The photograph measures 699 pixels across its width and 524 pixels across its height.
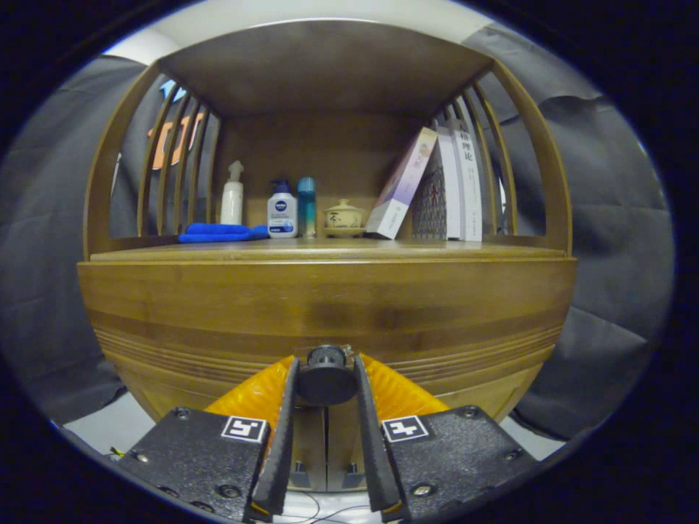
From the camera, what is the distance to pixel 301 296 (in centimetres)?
14.9

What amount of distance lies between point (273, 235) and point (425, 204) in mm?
317

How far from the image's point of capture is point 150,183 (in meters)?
0.233

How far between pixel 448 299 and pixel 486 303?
0.039m

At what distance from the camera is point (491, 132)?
293 mm

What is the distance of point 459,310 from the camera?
16.4cm

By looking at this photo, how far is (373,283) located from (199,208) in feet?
1.498

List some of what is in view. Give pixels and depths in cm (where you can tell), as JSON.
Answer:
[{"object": "white spray bottle", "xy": [232, 193], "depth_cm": 42.9}, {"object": "dark round drawer knob", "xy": [325, 379], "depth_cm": 11.2}, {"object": "small lidded cup", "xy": [344, 216], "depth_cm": 43.0}, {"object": "blue cloth", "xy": [218, 233], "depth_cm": 35.0}, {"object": "white pump bottle", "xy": [282, 211], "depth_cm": 45.1}, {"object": "wooden countertop", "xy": [163, 252]}]

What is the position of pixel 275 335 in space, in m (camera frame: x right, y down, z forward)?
(-0.051, 0.059, 0.150)

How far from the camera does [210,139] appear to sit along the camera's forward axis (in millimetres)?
415

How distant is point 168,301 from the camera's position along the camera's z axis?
0.139 m

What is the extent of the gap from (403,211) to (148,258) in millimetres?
332

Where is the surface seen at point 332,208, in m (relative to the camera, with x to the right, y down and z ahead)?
(-0.031, -0.117, 0.435)

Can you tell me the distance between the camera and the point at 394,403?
84mm

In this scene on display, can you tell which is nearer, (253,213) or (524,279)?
(524,279)

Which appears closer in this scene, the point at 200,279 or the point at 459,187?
the point at 200,279

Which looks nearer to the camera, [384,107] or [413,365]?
[413,365]

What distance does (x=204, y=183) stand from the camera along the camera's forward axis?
43.0cm
